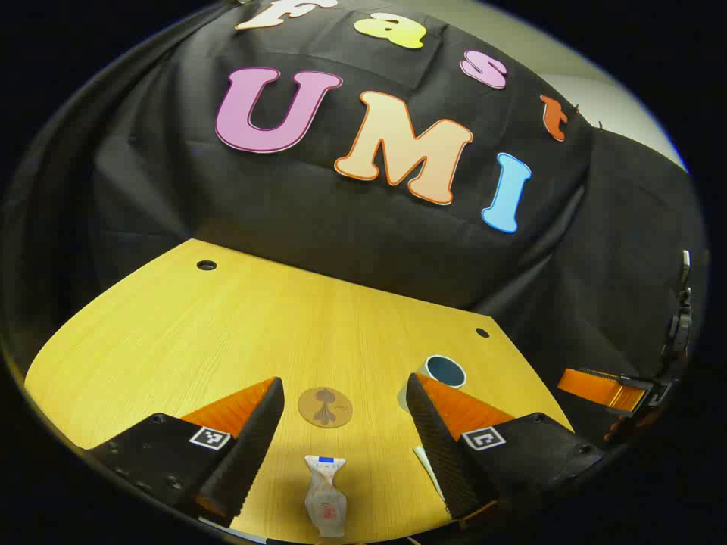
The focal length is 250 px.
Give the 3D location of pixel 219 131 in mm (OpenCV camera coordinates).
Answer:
(-368, -429, 452)

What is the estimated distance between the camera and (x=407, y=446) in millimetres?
260

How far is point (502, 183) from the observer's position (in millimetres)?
618

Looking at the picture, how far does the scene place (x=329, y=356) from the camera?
39.7 cm

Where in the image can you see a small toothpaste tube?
[326, 496]

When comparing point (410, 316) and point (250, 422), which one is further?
point (410, 316)

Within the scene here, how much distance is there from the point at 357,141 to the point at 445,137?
9.82 inches

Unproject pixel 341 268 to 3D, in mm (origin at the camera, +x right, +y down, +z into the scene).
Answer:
(-65, -14, 702)

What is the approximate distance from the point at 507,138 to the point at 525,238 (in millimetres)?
393

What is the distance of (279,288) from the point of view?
0.542 m

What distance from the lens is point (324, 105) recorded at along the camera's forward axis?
47.2cm

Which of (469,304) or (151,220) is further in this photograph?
(469,304)

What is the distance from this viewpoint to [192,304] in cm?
37.0

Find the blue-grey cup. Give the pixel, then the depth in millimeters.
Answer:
[443, 370], 346 millimeters

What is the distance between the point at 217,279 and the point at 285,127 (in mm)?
451

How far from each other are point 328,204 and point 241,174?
25.4 cm

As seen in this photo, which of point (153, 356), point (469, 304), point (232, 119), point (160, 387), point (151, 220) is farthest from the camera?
point (469, 304)

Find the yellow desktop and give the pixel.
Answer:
(182,334)

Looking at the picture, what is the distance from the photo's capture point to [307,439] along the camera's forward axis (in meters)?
0.232

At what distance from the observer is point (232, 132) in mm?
462

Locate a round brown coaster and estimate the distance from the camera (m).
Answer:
[326,406], 0.295 m
